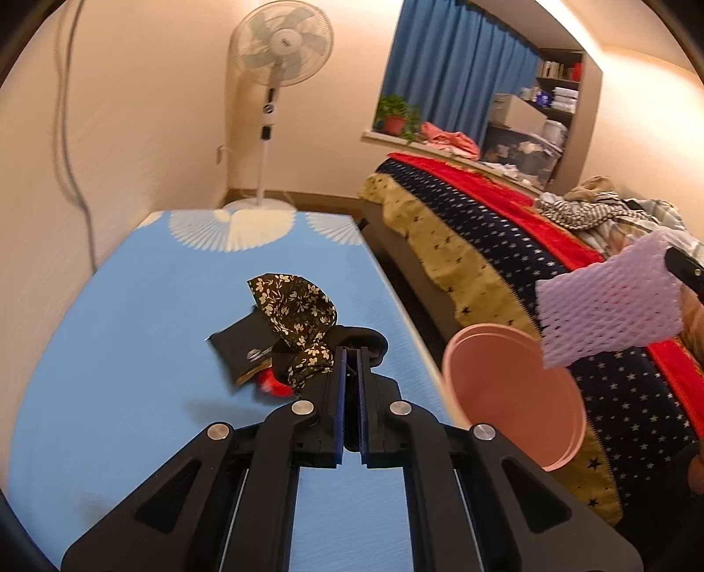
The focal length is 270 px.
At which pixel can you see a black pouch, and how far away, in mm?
(240, 344), 244 mm

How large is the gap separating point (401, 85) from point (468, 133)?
779 millimetres

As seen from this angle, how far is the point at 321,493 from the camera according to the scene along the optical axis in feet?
0.524

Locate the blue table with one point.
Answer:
(146,317)

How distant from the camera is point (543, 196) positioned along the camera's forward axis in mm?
886

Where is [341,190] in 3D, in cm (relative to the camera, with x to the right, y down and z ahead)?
(-6.9, -58.2, 155.5)

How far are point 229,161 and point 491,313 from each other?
142.1 centimetres

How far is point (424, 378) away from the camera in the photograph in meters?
0.262

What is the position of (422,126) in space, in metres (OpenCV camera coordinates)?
(0.538, -1.251, 1.787)

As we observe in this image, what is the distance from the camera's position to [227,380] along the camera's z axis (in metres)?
0.224

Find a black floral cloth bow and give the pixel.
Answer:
(299, 312)

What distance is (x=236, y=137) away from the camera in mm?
1192

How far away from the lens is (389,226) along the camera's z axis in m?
0.955

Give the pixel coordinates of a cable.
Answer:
(64,141)

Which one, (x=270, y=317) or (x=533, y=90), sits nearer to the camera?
(x=270, y=317)

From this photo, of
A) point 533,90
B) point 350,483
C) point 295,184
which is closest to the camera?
point 350,483

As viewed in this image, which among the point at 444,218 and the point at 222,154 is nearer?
the point at 444,218

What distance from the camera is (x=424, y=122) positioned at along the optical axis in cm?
182.4

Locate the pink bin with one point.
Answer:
[514, 392]

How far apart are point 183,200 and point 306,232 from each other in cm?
48.8

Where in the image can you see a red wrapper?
[274,385]

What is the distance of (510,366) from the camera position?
15.46 inches
